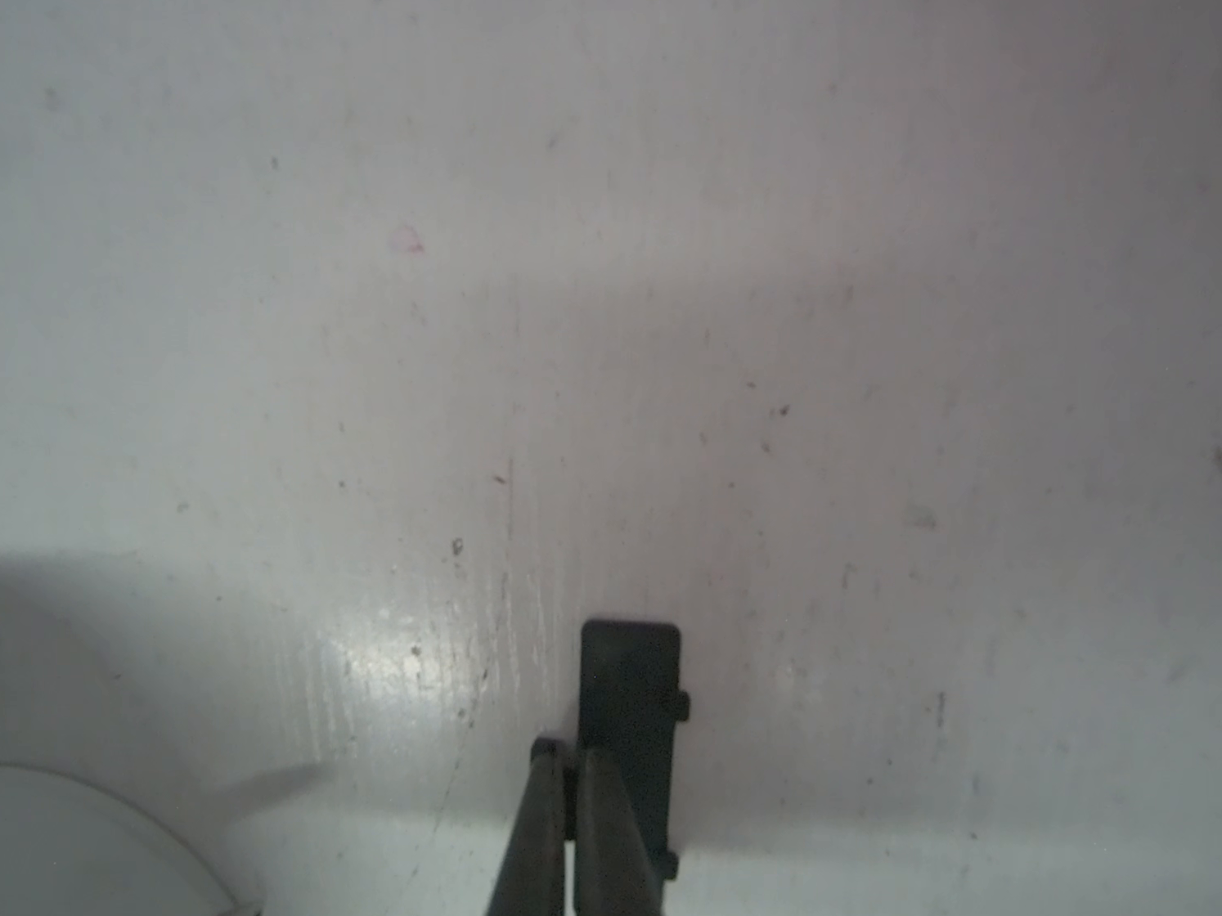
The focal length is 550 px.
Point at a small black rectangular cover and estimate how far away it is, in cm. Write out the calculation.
Pixel: (631, 680)
Edges: (576, 747), (673, 752)
Size in pixels = sqrt((673 - 576)^2 + (752 - 747)^2) = 97 px
Actual size: about 1.6 cm
Depth = focal length * actual size / size in pixels = 550 * 1.6 / 97 = 9.1 cm
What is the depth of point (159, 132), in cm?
8.6
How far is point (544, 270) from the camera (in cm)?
8.4
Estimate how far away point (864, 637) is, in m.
0.088
